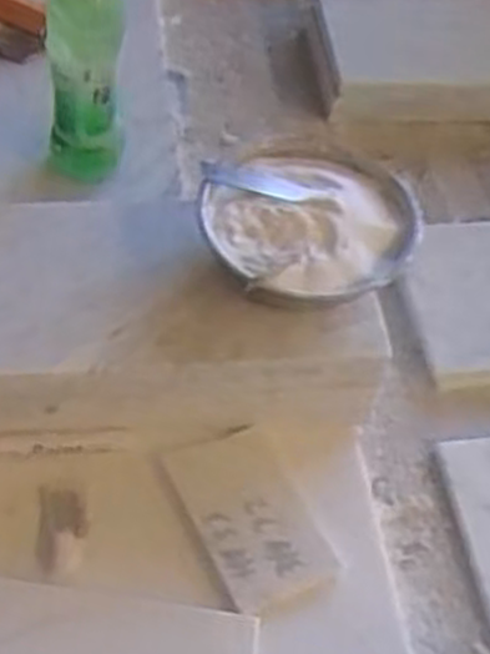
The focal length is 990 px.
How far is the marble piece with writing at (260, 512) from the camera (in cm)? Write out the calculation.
Edge pixels: (211, 441), (294, 603)
Real span ~ 12.0 cm
Span in the image = sqrt((294 - 211)**2 + (603 - 441)**2) = 182 px
Depth = focal length * real span / span in the image = 990 * 12.0 / 182 = 65.3 cm
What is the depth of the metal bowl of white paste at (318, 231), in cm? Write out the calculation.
Edge pixels: (198, 221), (422, 221)
Real span ~ 15.2 cm
Span in the image = 422 - 198 = 224 px
Depth = focal length * real span / span in the image = 990 * 15.2 / 224 = 67.2 cm
